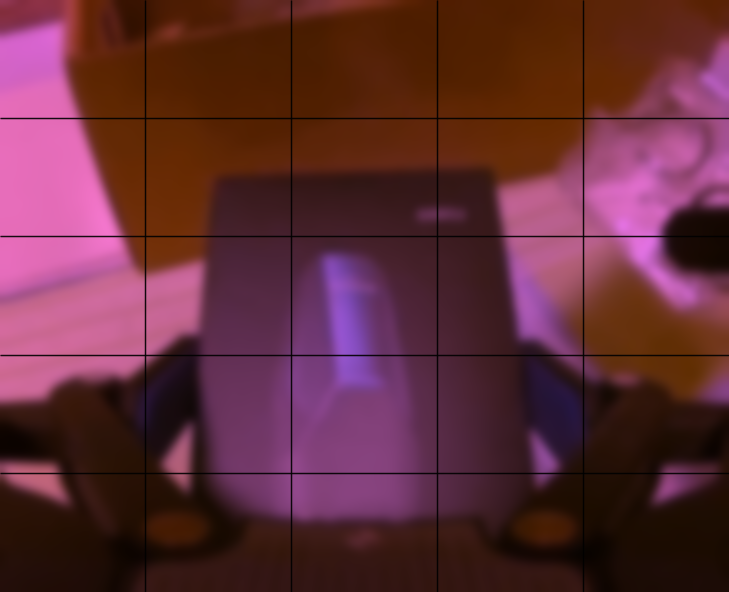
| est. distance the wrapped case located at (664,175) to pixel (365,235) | 0.101 metres |
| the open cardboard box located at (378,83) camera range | 0.241 metres |
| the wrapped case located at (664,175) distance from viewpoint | 0.181 metres |
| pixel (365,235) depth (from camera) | 0.157 metres |
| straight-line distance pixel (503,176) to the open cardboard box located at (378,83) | 0.112 metres |
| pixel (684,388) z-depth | 0.270 metres |
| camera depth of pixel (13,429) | 0.088 metres |
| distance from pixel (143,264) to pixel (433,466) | 0.201 metres |
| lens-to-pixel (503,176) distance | 0.327 metres |
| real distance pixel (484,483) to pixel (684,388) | 0.187 metres |
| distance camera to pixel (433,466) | 0.133 metres |
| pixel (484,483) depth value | 0.131 metres |
